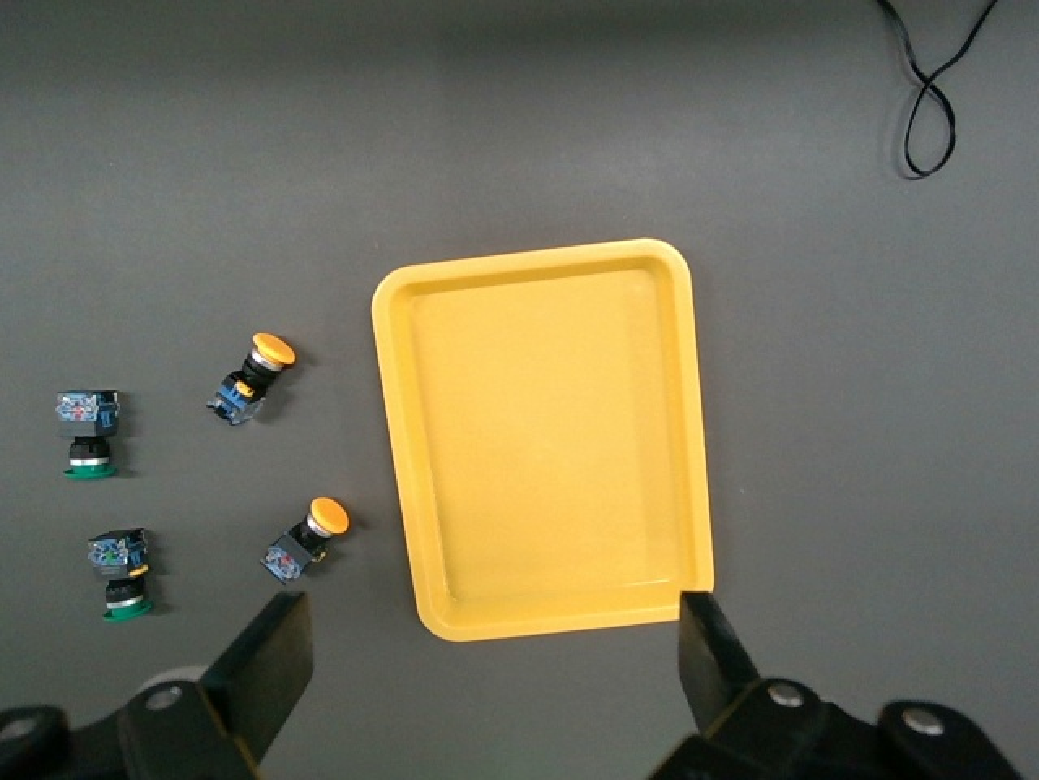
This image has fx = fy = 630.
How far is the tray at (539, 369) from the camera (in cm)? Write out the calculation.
Actual span ≈ 33.4 cm
Edge pixels: (526, 251), (568, 629)
Span in the image = √((568 - 526)² + (629 - 251)²) = 380 px
Depth = focal length × actual span / span in the image = 630 × 33.4 / 380 = 55.4 cm
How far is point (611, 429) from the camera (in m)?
0.56
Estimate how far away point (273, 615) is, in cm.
13.6
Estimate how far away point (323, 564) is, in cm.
59.2
